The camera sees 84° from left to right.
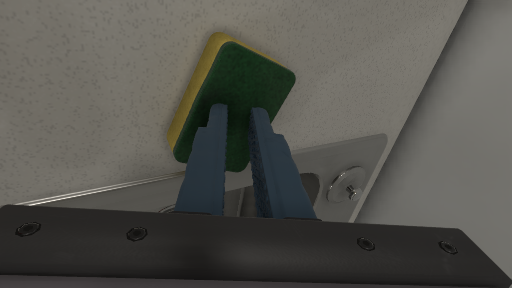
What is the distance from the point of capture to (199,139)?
0.471ft

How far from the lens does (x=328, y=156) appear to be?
351 mm

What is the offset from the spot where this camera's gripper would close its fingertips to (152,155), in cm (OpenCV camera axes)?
(-7.2, 2.6, 2.6)

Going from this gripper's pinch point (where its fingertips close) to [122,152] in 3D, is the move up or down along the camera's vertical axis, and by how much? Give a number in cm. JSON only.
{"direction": "down", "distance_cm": 2.3}

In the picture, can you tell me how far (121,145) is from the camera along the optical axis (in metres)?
0.22

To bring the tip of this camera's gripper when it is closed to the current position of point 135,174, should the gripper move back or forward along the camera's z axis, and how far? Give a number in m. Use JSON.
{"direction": "forward", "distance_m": 0.029}

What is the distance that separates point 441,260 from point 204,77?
0.16 metres

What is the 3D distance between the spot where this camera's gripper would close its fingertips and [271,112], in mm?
30

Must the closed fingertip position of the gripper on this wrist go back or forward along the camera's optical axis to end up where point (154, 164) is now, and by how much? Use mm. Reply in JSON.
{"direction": "forward", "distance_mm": 32}

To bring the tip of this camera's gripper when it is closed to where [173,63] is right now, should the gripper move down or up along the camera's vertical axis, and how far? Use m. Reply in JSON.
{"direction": "up", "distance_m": 0.040}

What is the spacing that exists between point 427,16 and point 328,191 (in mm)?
233

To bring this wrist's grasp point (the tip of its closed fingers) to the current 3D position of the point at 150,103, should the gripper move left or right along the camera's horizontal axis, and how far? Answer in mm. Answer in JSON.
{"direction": "left", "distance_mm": 64}

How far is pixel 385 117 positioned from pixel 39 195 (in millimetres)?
367

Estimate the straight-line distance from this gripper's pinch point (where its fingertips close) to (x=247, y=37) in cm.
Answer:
6.4

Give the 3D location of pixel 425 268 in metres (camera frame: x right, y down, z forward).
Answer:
(0.042, 0.031, 0.071)

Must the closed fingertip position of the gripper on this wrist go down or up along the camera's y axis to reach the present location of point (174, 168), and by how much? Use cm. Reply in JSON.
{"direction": "down", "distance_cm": 3.8}

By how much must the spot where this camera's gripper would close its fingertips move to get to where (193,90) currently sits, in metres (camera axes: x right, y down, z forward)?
(-0.031, -0.021, -0.007)

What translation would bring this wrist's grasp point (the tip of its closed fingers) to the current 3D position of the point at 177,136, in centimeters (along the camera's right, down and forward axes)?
(-4.4, 1.1, 0.1)

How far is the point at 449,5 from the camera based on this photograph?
30.2 centimetres

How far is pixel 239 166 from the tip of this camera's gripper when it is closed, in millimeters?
47
